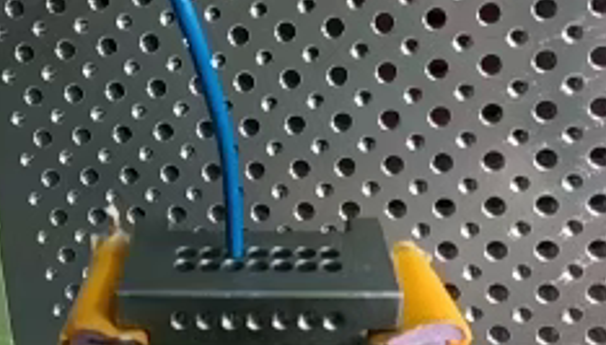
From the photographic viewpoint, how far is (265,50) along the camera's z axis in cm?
32.6

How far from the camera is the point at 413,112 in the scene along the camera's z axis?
0.33 m

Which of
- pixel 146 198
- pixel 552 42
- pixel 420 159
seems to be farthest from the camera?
pixel 146 198

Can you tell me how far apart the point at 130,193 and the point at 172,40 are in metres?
0.08

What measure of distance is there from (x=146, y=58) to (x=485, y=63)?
14.2cm

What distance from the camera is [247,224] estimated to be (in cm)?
35.6

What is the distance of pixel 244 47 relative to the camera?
1.069 ft

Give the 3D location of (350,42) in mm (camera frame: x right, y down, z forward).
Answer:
(19, -53, 319)

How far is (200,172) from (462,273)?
0.12 meters

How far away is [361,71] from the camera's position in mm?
322

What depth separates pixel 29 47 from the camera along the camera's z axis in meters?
0.35

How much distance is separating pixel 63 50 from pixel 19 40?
0.066ft

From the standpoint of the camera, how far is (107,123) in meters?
0.35

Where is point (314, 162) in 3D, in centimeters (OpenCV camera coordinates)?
(0.5, -0.5, 33.9)

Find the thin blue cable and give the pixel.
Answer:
(195,55)

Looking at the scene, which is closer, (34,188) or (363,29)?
(363,29)

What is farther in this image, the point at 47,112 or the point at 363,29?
the point at 47,112

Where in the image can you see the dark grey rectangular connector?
(257, 273)

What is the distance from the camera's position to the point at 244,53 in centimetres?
32.7
